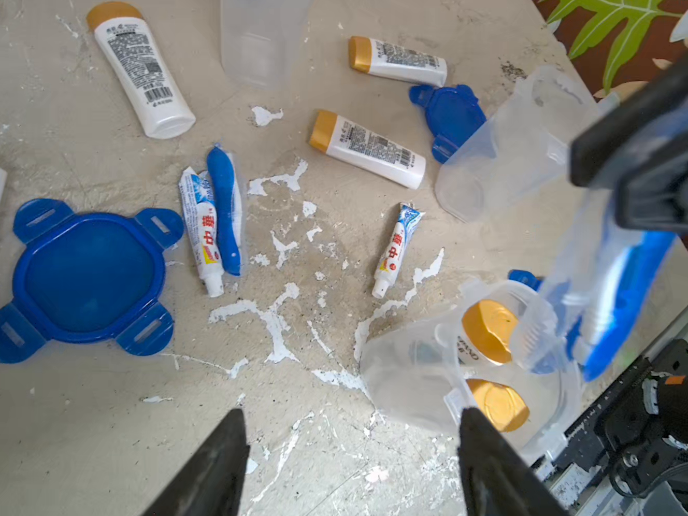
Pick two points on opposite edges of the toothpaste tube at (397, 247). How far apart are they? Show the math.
Actual span ≈ 9.2 cm
Opposite edges: (378, 298), (412, 208)
Apparent span = √((412 − 378)² + (298 − 208)²) = 96 px
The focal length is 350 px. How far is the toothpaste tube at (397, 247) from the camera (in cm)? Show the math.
Depth = focal length × actual span ÷ apparent span = 350 × 9.2 ÷ 96 = 33.5 cm
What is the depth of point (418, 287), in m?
0.336
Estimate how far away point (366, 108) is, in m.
0.389
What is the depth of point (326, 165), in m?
0.345
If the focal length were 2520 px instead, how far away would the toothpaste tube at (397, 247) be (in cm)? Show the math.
Depth = focal length × actual span ÷ apparent span = 2520 × 9.2 ÷ 96 = 241.5 cm
